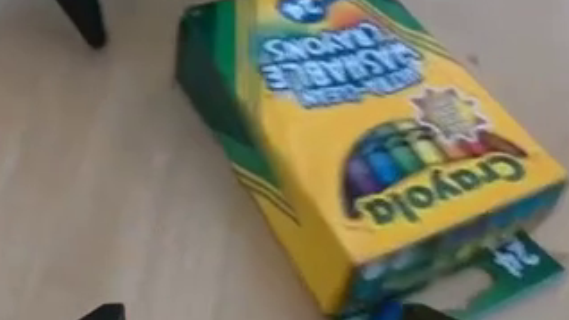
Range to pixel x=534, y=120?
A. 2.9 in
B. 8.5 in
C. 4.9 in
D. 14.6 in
B.
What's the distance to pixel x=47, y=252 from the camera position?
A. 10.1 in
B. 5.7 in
B.
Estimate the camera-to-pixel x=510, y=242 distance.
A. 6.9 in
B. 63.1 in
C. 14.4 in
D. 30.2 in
A.
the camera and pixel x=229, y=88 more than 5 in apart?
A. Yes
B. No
A.
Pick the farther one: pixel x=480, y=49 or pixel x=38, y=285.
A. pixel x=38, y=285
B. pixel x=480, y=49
B.
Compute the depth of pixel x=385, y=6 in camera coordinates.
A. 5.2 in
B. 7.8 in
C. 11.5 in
B.
